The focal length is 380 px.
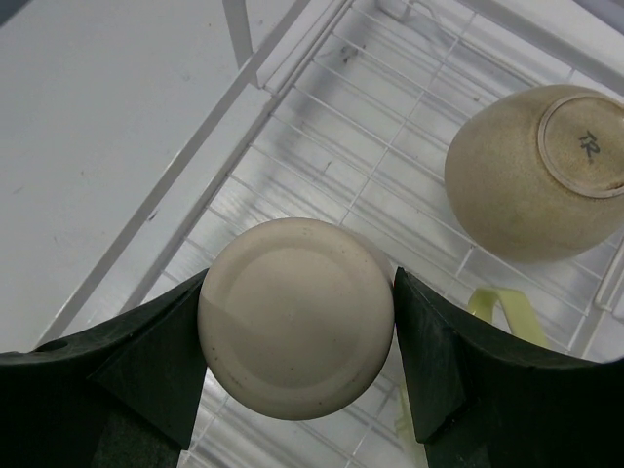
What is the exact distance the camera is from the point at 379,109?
0.322 metres

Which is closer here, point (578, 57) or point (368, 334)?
point (368, 334)

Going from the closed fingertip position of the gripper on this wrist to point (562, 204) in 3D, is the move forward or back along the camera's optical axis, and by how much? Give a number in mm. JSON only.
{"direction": "forward", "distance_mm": 53}

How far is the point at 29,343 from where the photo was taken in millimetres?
283

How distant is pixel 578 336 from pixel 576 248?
0.232 ft

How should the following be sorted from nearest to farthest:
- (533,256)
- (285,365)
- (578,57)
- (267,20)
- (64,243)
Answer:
(285,365) < (533,256) < (578,57) < (64,243) < (267,20)

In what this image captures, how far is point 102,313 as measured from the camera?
0.945 feet

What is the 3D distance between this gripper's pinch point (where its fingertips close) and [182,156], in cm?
10.4

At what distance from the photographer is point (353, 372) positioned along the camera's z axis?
0.378ft

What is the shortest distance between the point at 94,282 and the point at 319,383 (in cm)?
14.1

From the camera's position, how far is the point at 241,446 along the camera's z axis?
0.272m

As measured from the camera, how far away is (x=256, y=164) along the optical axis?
311mm

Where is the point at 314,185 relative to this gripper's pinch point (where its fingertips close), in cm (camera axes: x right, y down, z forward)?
(0.1, -5.6, 15.9)

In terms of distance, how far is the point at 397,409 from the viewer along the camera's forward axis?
0.278 metres

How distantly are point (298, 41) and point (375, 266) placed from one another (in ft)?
0.666

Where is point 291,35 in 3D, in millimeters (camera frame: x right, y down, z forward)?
(-21, -146, 284)

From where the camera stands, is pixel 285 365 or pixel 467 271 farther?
pixel 467 271

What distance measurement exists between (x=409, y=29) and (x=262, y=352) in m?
0.323

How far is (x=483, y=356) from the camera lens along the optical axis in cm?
7.0

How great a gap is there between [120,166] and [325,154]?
0.167 meters

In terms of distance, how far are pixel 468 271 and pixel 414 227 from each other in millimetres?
53

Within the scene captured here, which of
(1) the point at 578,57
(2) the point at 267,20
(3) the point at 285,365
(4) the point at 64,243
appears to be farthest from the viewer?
(2) the point at 267,20

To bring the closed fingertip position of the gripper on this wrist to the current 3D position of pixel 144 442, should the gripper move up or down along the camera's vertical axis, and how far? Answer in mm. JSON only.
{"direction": "down", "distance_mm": 30}

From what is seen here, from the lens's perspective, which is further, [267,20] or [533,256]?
[267,20]

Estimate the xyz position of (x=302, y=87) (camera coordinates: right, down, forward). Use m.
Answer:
(-0.014, -0.123, 0.324)

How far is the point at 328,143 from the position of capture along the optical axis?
1.035ft

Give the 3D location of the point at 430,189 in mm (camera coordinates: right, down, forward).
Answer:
(89, -34, 309)
